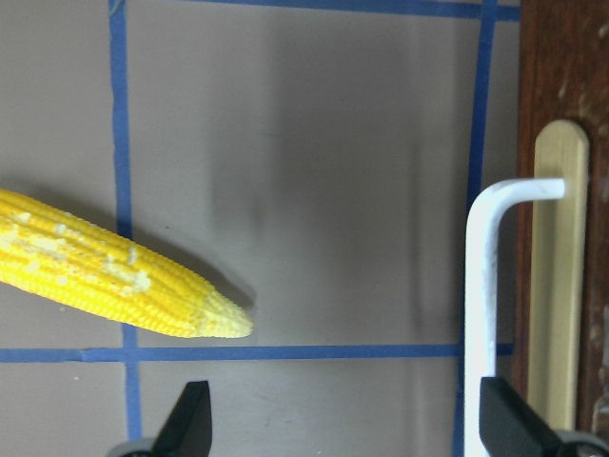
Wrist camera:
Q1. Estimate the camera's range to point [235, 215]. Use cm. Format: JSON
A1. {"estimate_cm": 30.0}

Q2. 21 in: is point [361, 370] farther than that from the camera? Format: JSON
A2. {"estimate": false}

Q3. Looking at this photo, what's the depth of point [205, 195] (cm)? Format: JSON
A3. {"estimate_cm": 29.7}

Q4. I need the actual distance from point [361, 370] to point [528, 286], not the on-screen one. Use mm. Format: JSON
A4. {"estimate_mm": 161}

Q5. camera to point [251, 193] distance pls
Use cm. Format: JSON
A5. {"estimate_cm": 29.9}

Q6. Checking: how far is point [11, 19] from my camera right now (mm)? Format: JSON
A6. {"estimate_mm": 270}

